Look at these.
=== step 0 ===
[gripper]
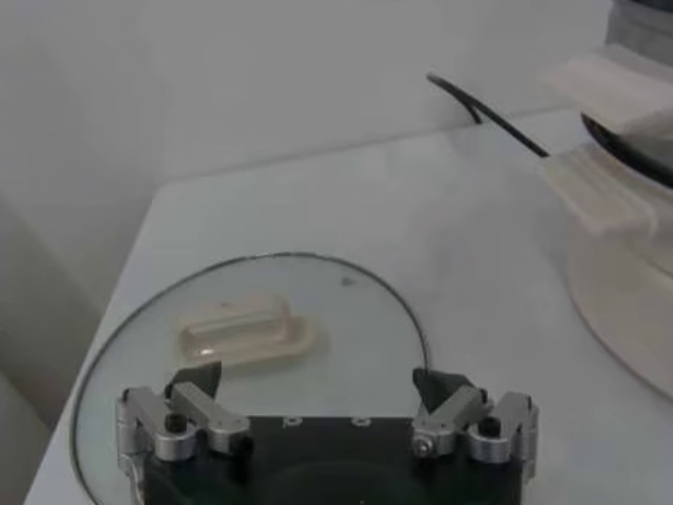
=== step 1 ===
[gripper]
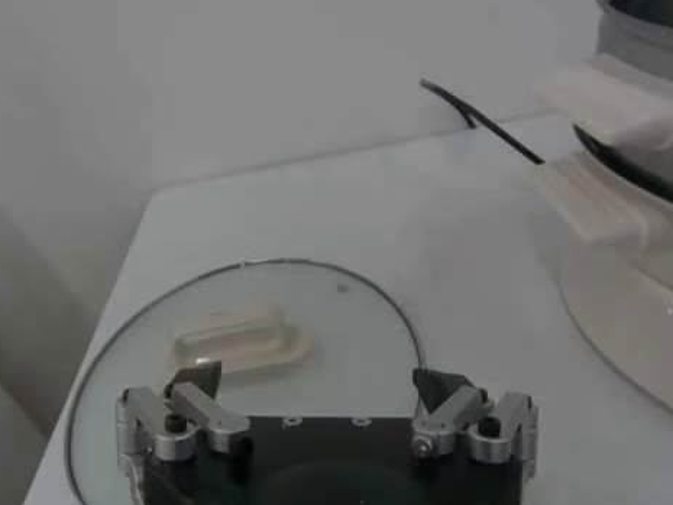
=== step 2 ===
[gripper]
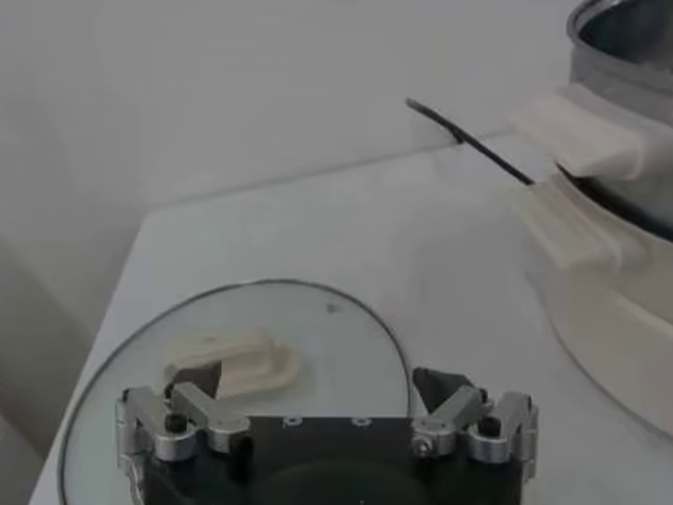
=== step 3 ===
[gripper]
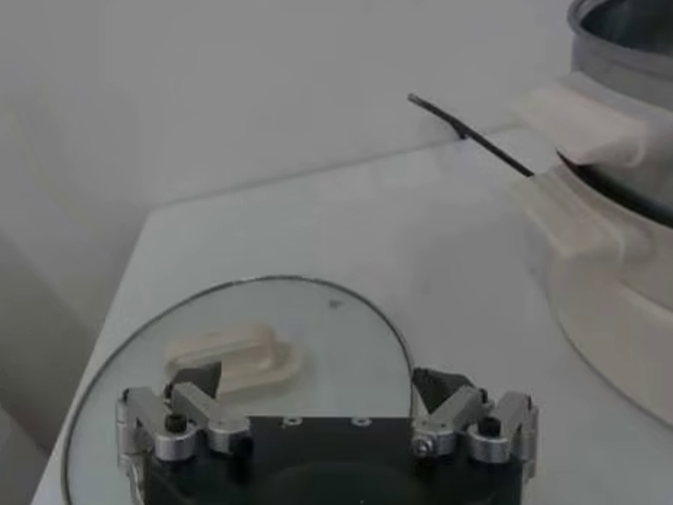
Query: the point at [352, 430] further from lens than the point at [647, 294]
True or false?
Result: False
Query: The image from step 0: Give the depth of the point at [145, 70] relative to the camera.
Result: Looks like 56.6 centimetres.
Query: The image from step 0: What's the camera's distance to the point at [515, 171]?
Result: Depth: 55.8 centimetres.
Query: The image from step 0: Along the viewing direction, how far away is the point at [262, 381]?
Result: Maybe 35.8 centimetres.
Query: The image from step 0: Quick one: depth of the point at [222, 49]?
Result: Roughly 56.6 centimetres from the viewpoint.
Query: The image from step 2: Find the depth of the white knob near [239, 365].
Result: Its depth is about 33.8 centimetres.
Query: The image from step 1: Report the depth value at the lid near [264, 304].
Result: About 33.8 centimetres.
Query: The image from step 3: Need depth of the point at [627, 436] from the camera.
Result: It's roughly 31.5 centimetres from the lens.
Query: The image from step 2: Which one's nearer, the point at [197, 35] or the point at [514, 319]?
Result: the point at [514, 319]
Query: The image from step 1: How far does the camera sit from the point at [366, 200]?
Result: The depth is 55.9 centimetres.
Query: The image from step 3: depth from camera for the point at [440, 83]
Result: I'd estimate 62.6 centimetres.
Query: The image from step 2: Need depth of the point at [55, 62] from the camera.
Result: The depth is 53.4 centimetres.
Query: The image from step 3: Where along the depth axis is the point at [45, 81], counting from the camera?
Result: About 54.6 centimetres from the camera.
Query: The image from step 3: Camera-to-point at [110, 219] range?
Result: 65.8 centimetres or so.
